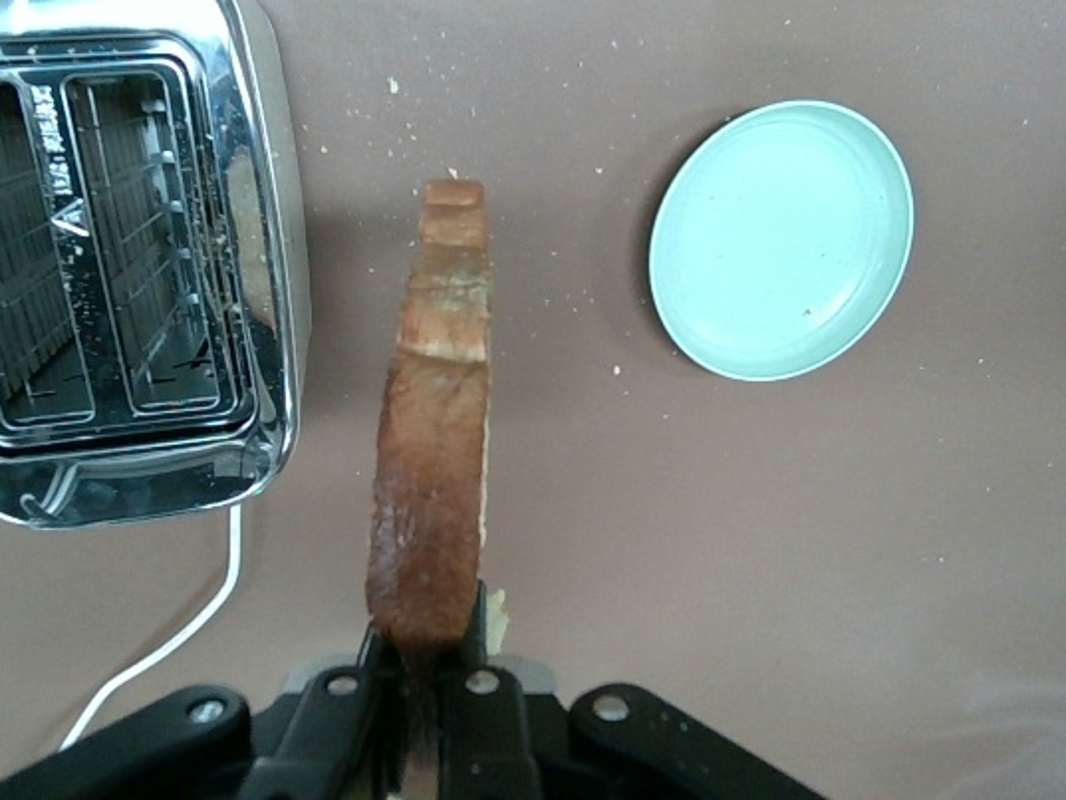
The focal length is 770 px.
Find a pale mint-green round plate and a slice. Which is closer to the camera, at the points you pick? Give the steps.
Pale mint-green round plate: at (781, 239), depth: about 55.1 cm
Slice: at (431, 423), depth: about 13.2 cm
Compare the depths: 13.2 < 55.1
Closer to the camera: slice
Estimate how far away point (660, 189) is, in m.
0.529
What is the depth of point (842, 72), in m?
0.525
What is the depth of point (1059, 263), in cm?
60.9
